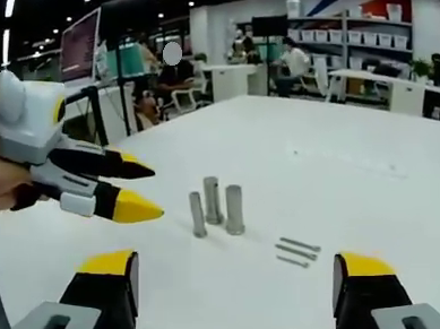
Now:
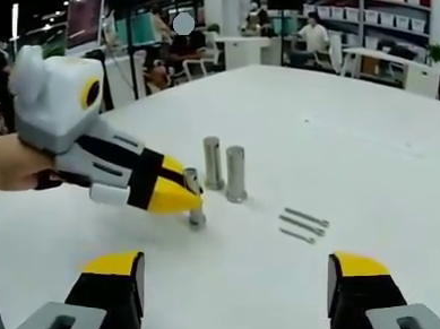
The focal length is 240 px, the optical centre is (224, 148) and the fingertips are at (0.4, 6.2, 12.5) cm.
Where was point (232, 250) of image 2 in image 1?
[231, 279]
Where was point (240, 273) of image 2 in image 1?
[242, 297]
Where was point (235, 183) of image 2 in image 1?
[234, 218]
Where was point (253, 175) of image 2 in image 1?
[250, 210]
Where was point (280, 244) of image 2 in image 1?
[276, 271]
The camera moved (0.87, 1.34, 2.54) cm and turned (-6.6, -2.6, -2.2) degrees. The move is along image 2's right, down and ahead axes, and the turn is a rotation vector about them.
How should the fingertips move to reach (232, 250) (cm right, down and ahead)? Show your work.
Same point in image 1: (231, 279)
Lens distortion: too large to triangulate
Depth by eye ≈ 21.2 cm
Right of the camera ≈ 0.8 cm
Down from the camera ≈ 9.6 cm
From the fingertips = (right, down, depth) − fingertips = (0.8, 9.6, 21.2) − (0.4, 6.2, 12.5) = (0.4, 3.4, 8.7) cm
Would closing now pinch that exact spot? no
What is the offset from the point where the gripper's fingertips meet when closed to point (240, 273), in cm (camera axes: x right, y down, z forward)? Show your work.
Same point in image 1: (242, 297)
Lens distortion: too large to triangulate
Depth by eye ≈ 18.9 cm
Right of the camera ≈ 1.4 cm
Down from the camera ≈ 10.9 cm
From the fingertips = (right, down, depth) − fingertips = (1.4, 10.9, 18.9) − (0.4, 6.2, 12.5) = (1.0, 4.7, 6.4) cm
Would closing now pinch that exact spot? no
